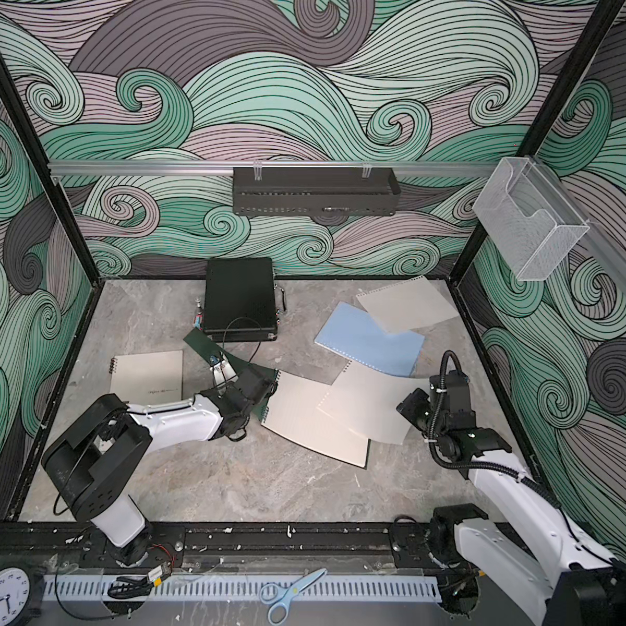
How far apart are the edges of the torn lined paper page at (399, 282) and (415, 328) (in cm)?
18.0
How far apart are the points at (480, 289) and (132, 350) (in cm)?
104.9
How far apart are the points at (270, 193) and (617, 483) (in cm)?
94.0
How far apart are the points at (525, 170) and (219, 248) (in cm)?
82.2
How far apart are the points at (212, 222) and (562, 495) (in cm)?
109.5
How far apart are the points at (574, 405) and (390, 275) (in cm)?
60.7
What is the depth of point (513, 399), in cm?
100.3
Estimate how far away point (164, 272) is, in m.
1.266
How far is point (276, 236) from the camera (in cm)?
115.9
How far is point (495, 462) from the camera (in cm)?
55.2
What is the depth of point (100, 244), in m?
1.190
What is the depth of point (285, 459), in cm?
86.7
